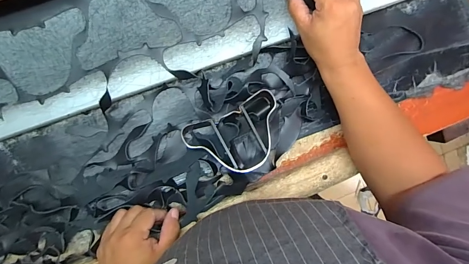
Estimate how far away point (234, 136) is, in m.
0.41
